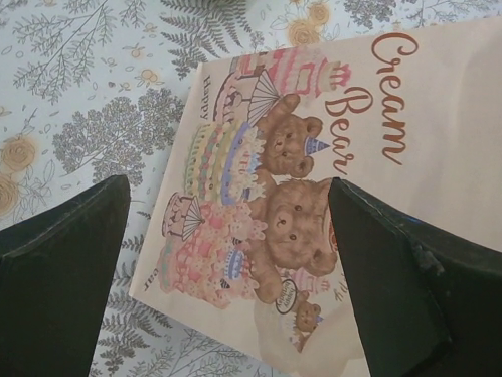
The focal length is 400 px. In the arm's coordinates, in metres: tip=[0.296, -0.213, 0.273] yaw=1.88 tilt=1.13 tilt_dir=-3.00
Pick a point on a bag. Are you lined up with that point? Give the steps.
Bag: at (438, 119)
Spot straight below the gripper: (142, 211)
Gap right in the image ≈ 0.094 m
Gap up in the image ≈ 0.033 m
Image right, in the arm's axes = (cos(yaw), sin(yaw)) = (cos(1.88), sin(1.88)) = (-0.304, 0.953)
Image up, in the arm's axes = (-sin(yaw), cos(yaw)) = (-0.953, -0.304)
Move = gap right · image right + gap up · image up = 0.094 · (-0.304, 0.953) + 0.033 · (-0.953, -0.304) = (-0.060, 0.080) m
Target = tip + move = (0.296, -0.213) + (-0.060, 0.080) = (0.236, -0.133) m
Distance to move = √((-0.060)² + 0.080²) = 0.100 m
Lined up (within 0.02 m)? 0.100 ≥ 0.02, so no
